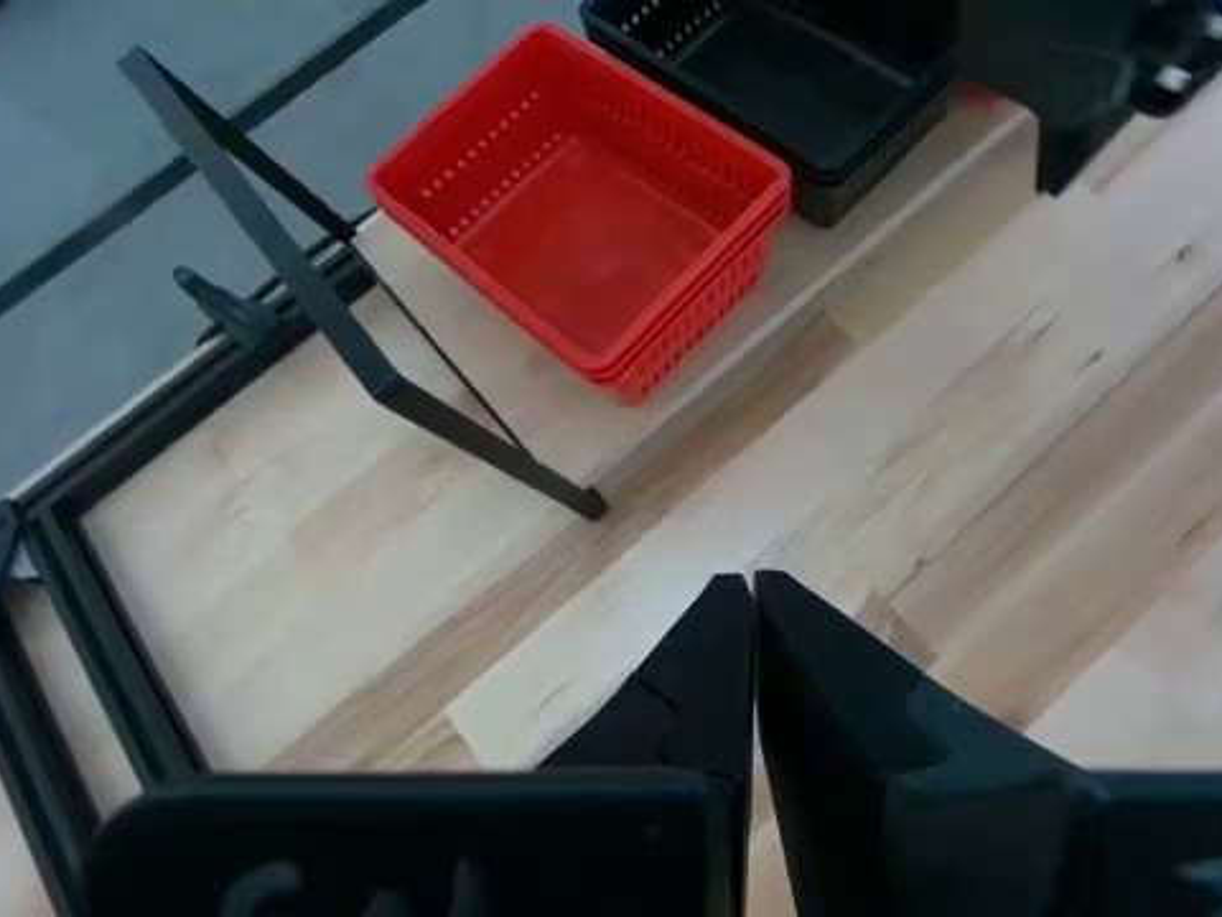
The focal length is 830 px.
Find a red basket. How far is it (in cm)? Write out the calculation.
Position in the image: (586, 194)
Opposite edges: (463, 88), (727, 308)
Size in pixels = √((727 - 463)² + (308 - 88)²) = 344 px
Physical size ≈ 16.5 cm
Distance = focal length × physical size / size in pixels = 830 × 16.5 / 344 = 39.8 cm
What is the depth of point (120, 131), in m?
1.847
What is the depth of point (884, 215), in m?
0.395
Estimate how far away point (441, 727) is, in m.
0.384
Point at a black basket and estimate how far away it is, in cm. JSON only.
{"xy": [818, 72], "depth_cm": 41.1}
